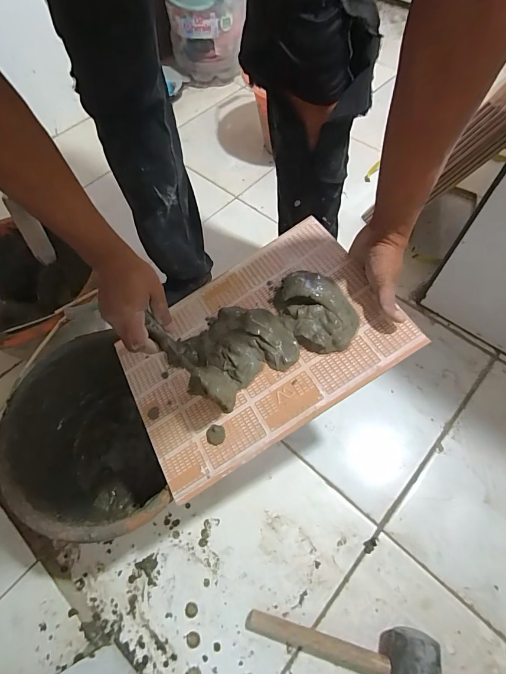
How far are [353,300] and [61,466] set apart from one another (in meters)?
0.482

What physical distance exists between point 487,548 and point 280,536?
31.9 cm

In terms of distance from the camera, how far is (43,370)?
53.1cm

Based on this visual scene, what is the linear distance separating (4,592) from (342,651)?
19.35 inches

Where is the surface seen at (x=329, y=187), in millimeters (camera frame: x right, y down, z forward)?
(121, -236, 568)

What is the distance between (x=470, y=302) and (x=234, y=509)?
0.588m

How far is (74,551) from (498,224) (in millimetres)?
874

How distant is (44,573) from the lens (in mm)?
533

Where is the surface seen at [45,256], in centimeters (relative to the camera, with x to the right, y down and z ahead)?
(-36.6, -14.2, 62.9)

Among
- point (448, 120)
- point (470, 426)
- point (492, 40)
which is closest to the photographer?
point (492, 40)

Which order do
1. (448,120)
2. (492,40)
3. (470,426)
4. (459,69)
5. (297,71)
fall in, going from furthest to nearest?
(470,426)
(297,71)
(448,120)
(459,69)
(492,40)

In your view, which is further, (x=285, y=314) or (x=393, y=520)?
(x=393, y=520)

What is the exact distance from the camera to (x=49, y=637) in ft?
1.626

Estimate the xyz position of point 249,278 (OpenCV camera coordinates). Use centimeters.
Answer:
(-0.5, -8.4, 51.5)

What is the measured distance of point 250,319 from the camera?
46.4 centimetres

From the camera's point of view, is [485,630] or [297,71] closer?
[297,71]

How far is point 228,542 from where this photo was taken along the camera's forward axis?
56.3cm

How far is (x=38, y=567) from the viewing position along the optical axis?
0.536 m

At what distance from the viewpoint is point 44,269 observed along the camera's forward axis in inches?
26.99

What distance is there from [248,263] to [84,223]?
0.226 m

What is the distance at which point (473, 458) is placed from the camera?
61.6 cm

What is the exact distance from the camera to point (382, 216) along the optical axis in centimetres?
41.1

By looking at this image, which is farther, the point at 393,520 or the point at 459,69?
the point at 393,520
